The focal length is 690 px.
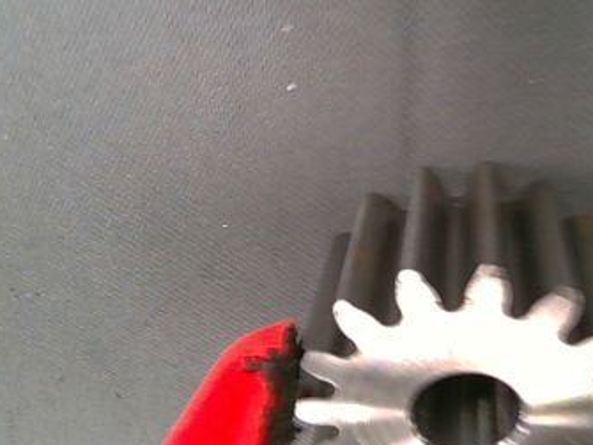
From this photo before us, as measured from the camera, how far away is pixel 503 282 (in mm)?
79

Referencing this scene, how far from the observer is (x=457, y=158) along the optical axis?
105 mm

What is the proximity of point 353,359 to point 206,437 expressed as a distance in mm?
22

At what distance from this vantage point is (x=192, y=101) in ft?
0.36

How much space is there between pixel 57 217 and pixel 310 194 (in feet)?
0.15

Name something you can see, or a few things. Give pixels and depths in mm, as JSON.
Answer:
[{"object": "larger gear", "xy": [468, 419], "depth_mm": 96}]

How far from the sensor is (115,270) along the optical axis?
0.13 meters

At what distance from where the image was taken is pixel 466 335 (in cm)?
8.3

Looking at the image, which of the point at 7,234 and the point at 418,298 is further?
the point at 7,234

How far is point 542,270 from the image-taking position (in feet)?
0.28

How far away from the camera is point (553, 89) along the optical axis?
0.314 ft

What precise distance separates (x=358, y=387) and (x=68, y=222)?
63mm

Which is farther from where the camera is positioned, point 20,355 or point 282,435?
point 20,355

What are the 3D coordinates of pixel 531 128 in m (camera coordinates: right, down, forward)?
(0.035, -0.014, 0.099)

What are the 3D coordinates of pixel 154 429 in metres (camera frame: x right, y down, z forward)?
(-0.029, 0.043, 0.152)

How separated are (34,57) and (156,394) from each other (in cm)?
6.9

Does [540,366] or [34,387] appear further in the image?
[34,387]

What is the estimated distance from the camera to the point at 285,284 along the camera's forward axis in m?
0.12
